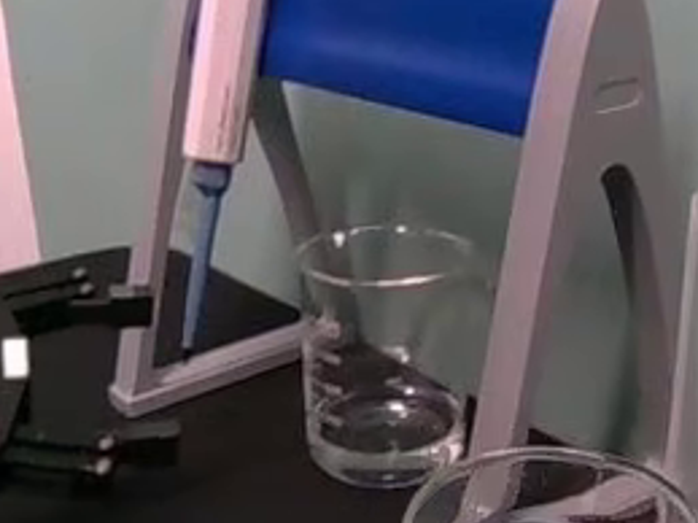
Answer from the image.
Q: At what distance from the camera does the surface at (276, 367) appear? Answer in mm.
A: 695
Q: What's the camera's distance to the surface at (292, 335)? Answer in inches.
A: 28.2
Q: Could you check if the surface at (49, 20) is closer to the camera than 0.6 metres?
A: No
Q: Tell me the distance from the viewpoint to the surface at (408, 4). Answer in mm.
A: 467
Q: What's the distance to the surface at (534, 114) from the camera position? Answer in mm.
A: 401
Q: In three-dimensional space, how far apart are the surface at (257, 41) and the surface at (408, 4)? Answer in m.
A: 0.102
